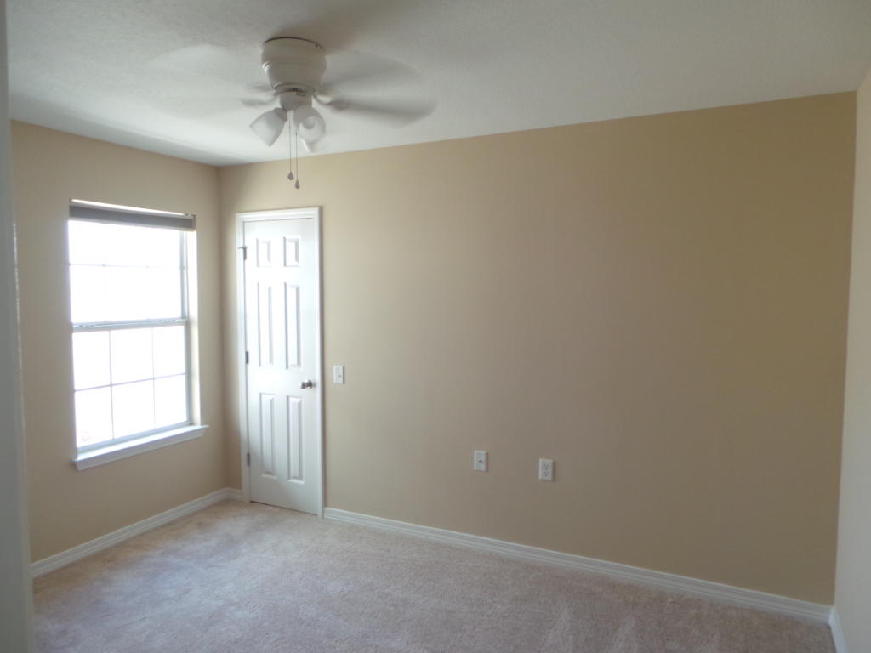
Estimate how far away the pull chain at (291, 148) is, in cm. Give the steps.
Edges: (291, 119), (291, 182)
Real span ≈ 22.7 cm
Span in pixels = 182 − 119 = 63 px
Focal length ≈ 580 px
Depth = focal length × real span / span in pixels = 580 × 22.7 / 63 = 209.0 cm
